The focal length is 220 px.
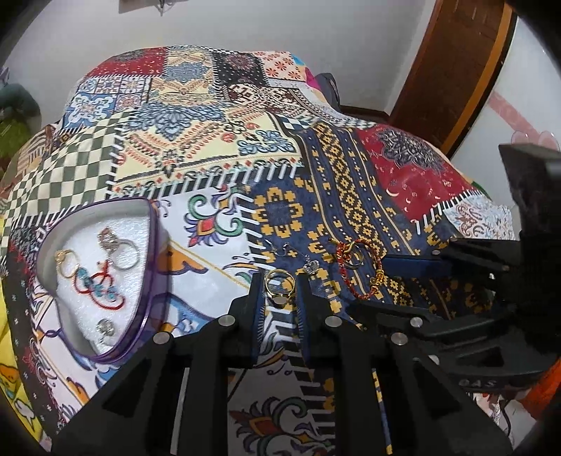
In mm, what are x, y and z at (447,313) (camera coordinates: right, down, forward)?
(143, 75, 132)

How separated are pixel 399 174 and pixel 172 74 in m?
0.564

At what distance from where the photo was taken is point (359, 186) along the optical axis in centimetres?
21.0

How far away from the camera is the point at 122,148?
0.505 feet

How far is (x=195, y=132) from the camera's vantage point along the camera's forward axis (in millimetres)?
177

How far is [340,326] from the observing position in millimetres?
74

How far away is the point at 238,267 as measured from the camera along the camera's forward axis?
13.9 cm

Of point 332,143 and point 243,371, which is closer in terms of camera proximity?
point 243,371

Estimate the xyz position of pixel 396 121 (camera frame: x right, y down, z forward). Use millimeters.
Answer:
(1126, -1022, 1709)

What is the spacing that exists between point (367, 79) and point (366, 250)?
1969 mm

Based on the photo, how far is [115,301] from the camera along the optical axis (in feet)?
0.276

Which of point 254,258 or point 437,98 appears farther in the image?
point 437,98

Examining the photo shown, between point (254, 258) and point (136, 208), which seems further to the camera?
point (254, 258)

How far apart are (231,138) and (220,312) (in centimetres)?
14.7

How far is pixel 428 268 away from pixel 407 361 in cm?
11.1

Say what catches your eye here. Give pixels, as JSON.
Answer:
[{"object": "gold ring", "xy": [279, 282]}]

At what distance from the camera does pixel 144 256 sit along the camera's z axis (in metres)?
0.093

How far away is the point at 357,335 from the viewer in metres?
0.069
